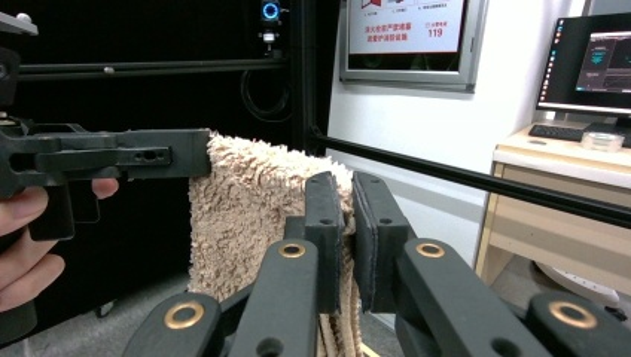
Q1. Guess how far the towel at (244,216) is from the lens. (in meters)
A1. 0.16 m

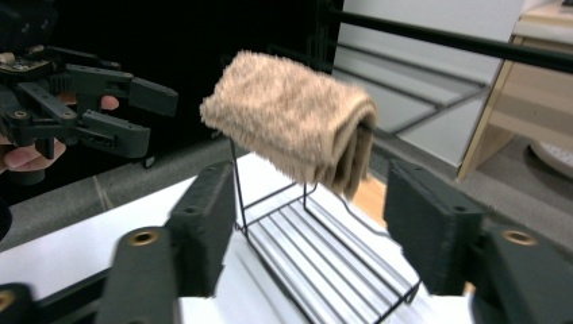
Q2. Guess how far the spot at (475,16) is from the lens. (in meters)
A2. 1.09 m

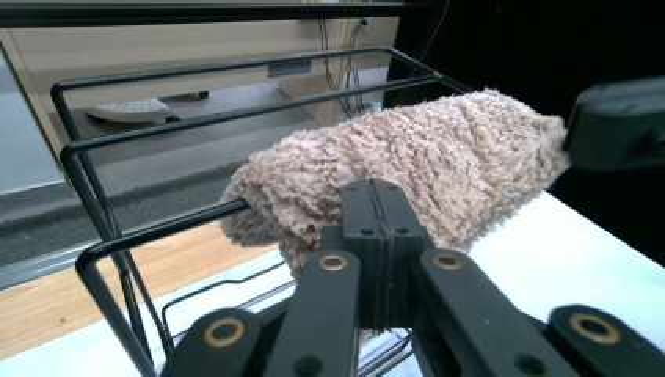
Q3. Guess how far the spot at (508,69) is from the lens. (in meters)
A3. 1.31 m

